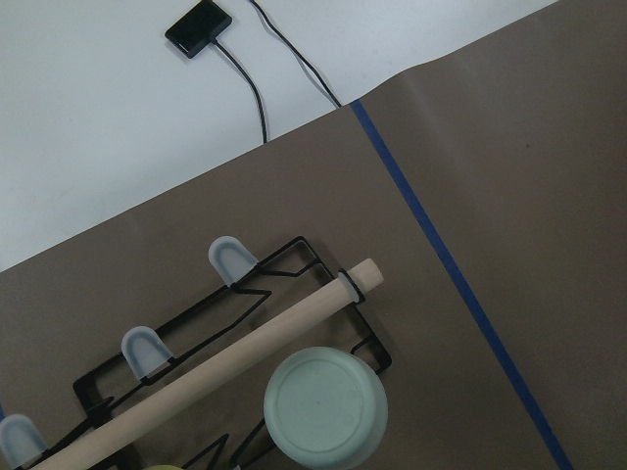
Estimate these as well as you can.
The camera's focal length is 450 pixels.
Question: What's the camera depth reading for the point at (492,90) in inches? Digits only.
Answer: 17

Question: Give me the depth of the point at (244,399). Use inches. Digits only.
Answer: 15

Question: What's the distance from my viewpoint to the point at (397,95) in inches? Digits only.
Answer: 17

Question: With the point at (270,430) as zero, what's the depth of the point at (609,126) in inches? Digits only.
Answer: 7

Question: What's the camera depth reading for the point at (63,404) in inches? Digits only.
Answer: 15

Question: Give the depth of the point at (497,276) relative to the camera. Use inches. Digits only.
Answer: 16

